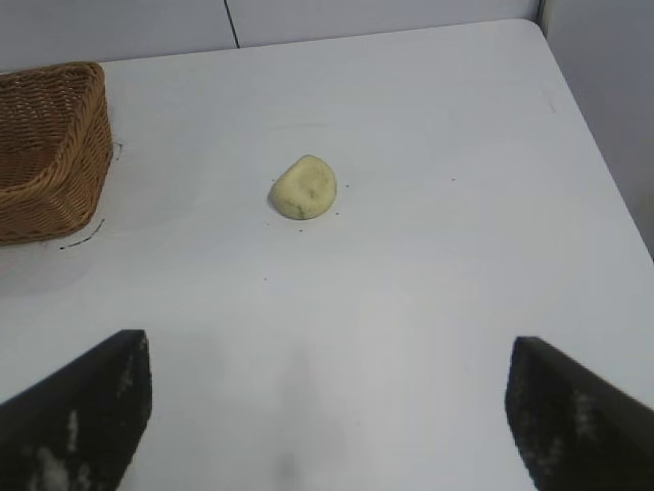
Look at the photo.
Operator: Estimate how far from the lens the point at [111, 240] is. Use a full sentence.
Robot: In this image, the depth of the point at [111, 240] is roughly 49.8 cm.
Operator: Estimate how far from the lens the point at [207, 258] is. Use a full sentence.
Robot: In this image, the depth of the point at [207, 258] is roughly 47.1 cm.
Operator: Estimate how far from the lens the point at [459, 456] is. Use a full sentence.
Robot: In this image, the depth of the point at [459, 456] is roughly 33.6 cm.
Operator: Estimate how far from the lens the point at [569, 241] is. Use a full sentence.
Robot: In this image, the depth of the point at [569, 241] is roughly 44.5 cm.
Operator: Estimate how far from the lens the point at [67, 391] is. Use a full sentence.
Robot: In this image, the depth of the point at [67, 391] is roughly 8.9 cm.
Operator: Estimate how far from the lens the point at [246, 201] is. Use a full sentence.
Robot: In this image, the depth of the point at [246, 201] is roughly 51.7 cm.
